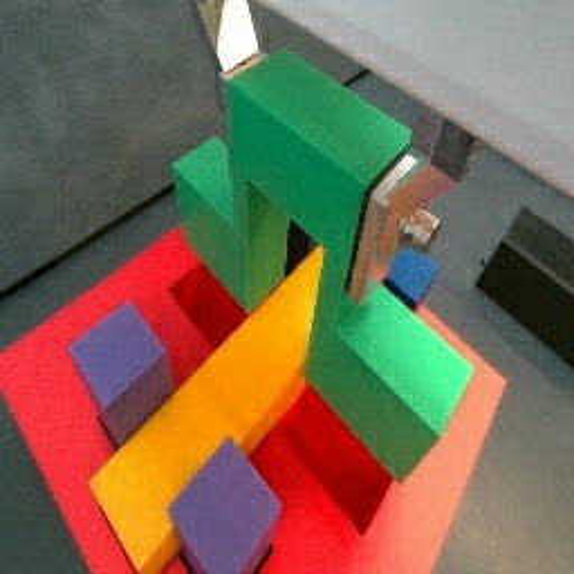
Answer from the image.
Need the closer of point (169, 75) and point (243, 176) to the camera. point (243, 176)
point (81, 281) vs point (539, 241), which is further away point (539, 241)
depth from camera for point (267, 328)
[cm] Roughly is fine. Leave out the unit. 20
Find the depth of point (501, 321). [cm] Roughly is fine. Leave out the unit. 33
